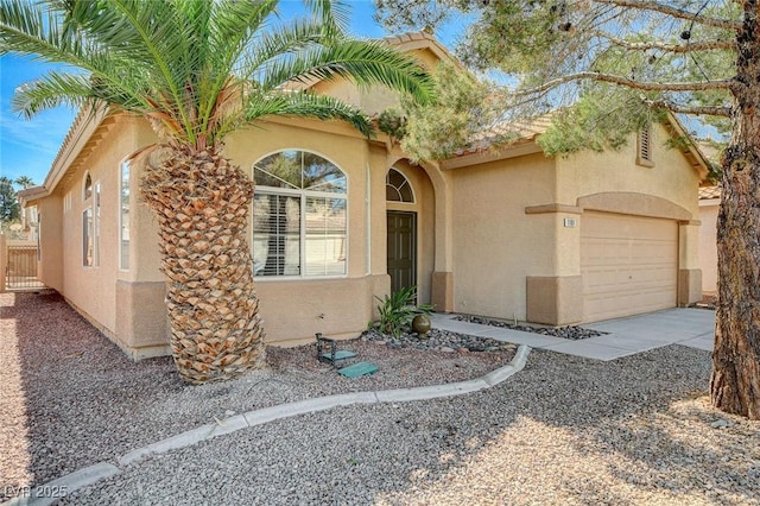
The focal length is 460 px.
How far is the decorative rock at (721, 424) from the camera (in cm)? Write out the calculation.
Edge pixels: (710, 424), (733, 423)
Physical span ≈ 23.3 cm
Span in the image = √((733 - 710)² + (424 - 423)²) = 23 px
Distance from the camera = focal length × physical span / span in the image = 460 × 23.3 / 23 = 466.0 cm
